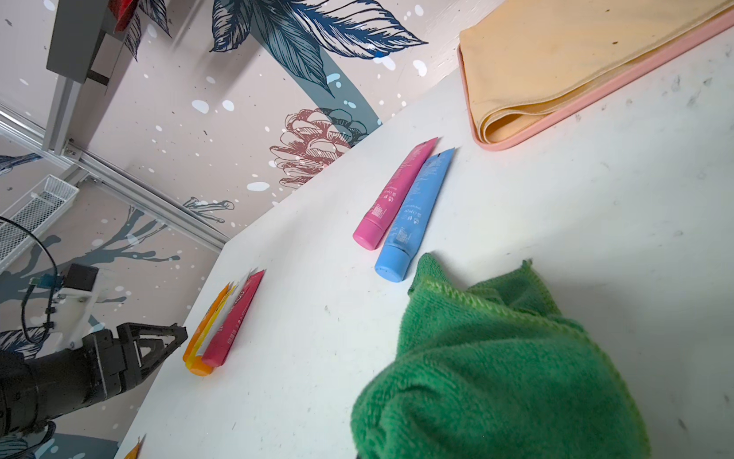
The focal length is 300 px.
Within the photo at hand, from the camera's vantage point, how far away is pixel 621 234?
0.167 m

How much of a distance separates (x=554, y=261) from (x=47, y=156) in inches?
39.30

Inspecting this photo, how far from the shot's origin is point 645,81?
0.201 metres

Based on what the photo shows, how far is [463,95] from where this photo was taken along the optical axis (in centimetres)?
37.3

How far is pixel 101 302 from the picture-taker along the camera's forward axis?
70.8 cm

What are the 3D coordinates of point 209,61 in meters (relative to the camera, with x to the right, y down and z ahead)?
(-0.288, -0.288, 0.548)

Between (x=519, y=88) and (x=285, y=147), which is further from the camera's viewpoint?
(x=285, y=147)

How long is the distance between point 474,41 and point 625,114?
25.6 cm

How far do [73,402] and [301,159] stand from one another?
0.482 m

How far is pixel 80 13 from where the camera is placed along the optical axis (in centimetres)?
34.1

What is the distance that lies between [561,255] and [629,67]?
0.490ft

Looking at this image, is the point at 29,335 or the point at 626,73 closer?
the point at 626,73

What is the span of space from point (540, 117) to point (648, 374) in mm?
187

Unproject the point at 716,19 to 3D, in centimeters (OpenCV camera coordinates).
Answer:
(23.3, -13.1, 17.9)

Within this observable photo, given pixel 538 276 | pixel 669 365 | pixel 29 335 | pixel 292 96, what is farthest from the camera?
pixel 29 335

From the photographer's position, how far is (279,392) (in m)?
0.331

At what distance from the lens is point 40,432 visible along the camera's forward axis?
0.302 m

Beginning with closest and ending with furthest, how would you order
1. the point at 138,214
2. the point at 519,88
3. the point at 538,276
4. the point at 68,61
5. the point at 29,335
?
the point at 538,276
the point at 519,88
the point at 68,61
the point at 29,335
the point at 138,214

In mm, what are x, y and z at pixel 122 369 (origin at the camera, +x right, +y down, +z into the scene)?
(-258, 138, 338)

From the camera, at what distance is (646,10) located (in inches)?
8.73

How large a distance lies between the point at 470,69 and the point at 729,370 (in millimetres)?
344

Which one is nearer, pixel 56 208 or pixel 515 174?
pixel 515 174

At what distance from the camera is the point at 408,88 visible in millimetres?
506
